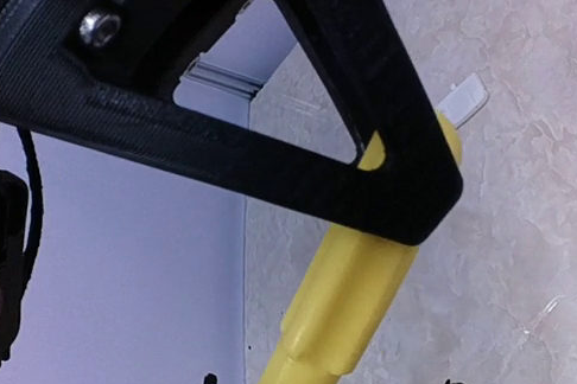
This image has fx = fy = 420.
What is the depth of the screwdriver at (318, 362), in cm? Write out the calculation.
True span ≈ 1.5 cm
Edges: (279, 342), (345, 376)
Apparent span = √((345 − 279)² + (376 − 342)²) = 74 px
Depth = focal length × true span ÷ apparent span = 420 × 1.5 ÷ 74 = 8.5 cm
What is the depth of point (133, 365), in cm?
51.2
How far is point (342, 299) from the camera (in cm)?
7.9
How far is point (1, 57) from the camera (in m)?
0.046
